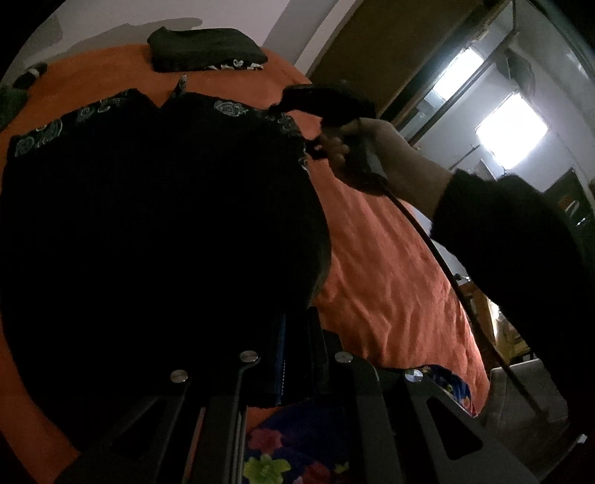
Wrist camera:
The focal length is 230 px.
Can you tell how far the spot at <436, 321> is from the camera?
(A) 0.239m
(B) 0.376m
B
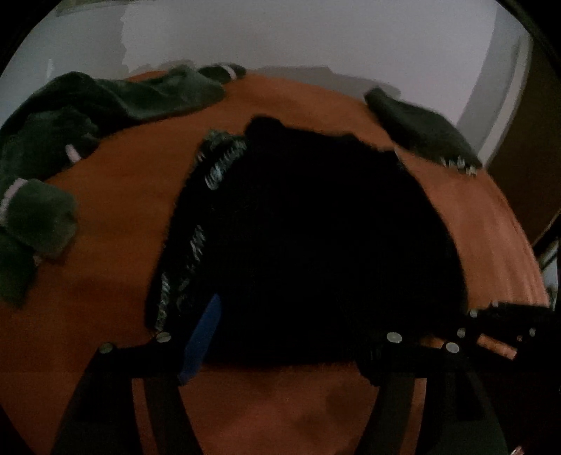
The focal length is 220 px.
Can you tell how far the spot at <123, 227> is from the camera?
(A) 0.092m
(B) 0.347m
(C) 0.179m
C
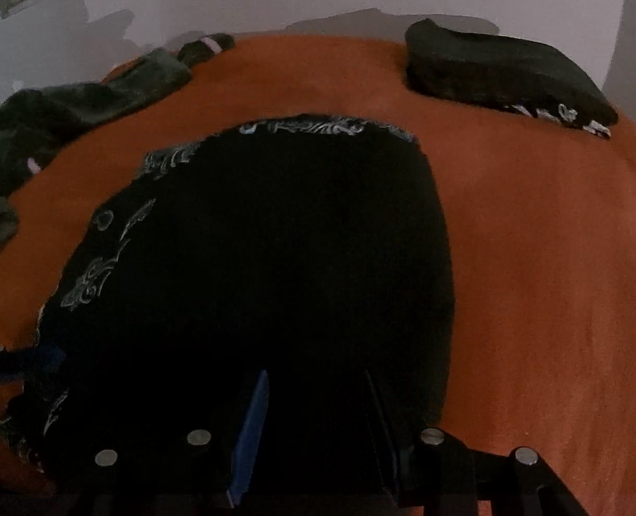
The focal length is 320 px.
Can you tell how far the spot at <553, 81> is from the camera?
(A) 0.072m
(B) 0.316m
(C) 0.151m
B
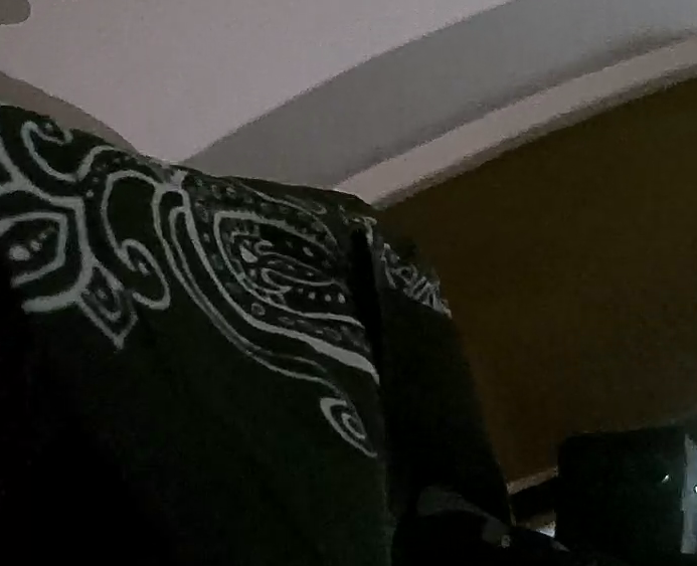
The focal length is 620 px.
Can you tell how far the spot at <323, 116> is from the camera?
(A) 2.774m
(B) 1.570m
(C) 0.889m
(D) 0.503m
C
